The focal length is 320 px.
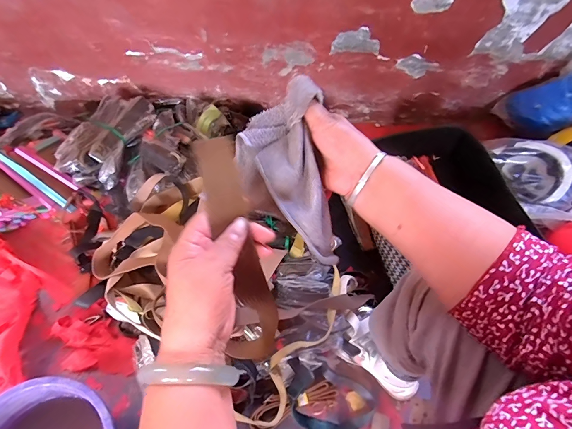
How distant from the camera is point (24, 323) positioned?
0.748 metres

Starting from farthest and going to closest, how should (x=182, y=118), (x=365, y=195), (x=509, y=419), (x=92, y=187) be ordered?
(x=182, y=118) → (x=92, y=187) → (x=365, y=195) → (x=509, y=419)

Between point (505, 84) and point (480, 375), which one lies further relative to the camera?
point (505, 84)

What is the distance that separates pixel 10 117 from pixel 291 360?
1209 mm

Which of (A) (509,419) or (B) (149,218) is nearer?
(A) (509,419)

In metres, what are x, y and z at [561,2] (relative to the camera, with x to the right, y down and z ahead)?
(0.698, -0.537, 0.823)

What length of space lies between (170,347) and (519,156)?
1.012m

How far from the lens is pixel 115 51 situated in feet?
3.038

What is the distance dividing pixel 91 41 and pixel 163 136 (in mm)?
326

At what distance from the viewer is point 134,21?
0.862 m

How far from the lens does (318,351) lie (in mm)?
681

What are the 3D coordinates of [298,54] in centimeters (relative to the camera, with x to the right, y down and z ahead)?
(3.6, -46.1, 93.7)

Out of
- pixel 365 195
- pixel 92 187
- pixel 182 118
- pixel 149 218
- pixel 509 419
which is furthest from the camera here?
pixel 182 118

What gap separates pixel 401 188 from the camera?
0.322 meters

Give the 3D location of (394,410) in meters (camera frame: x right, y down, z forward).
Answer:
(0.235, 0.425, 0.704)

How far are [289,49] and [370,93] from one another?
0.304 metres

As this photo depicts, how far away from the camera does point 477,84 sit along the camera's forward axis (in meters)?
1.034

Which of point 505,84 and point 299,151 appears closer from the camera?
point 299,151

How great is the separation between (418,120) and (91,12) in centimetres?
101.3

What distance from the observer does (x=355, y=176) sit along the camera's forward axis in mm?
333

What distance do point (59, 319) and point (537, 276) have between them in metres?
0.911

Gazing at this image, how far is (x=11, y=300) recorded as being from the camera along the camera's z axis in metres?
0.786

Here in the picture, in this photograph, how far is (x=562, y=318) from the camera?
0.829 ft
